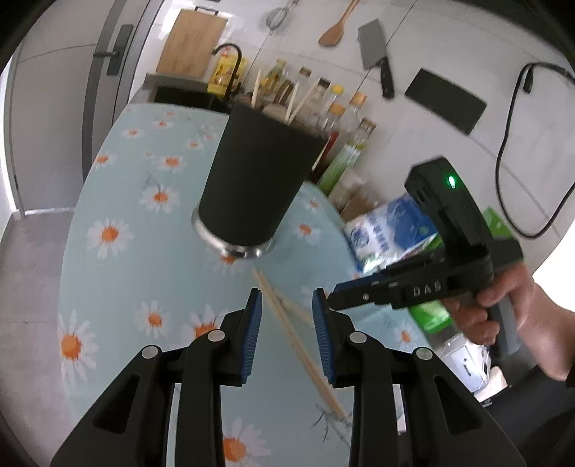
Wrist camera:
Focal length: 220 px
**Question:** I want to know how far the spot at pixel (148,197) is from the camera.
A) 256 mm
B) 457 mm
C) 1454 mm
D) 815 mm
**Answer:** A)

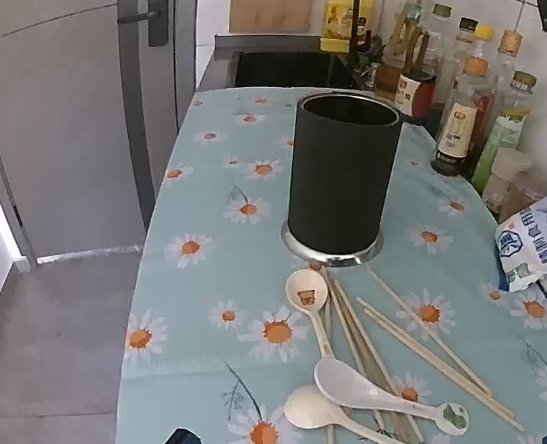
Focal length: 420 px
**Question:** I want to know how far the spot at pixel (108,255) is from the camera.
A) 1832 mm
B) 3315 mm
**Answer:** A)

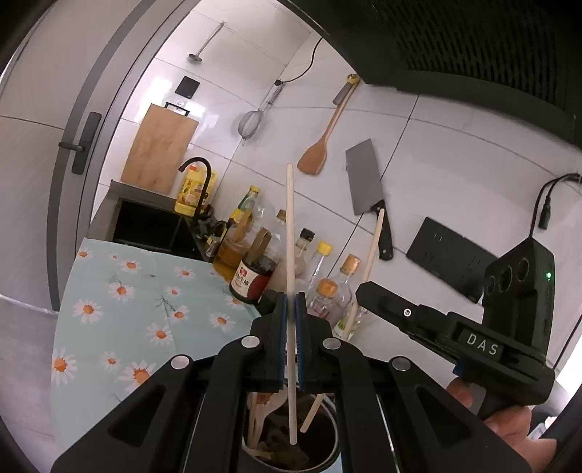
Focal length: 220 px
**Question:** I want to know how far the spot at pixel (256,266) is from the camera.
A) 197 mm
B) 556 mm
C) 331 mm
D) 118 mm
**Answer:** B)

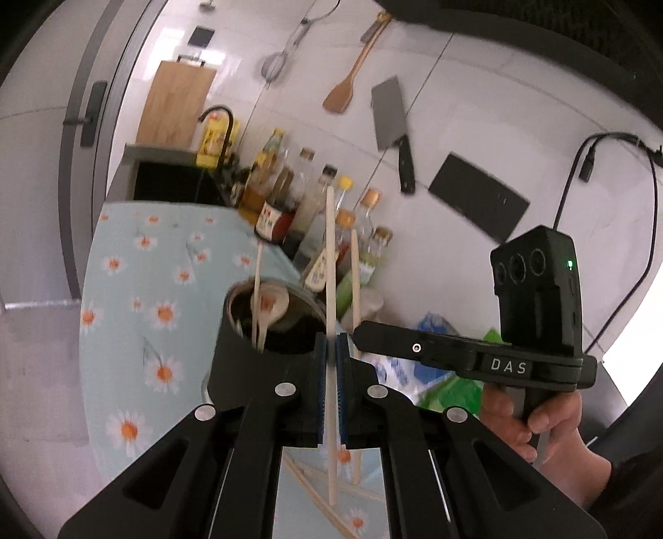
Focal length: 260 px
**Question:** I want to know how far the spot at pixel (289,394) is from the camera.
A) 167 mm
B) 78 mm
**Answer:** B)

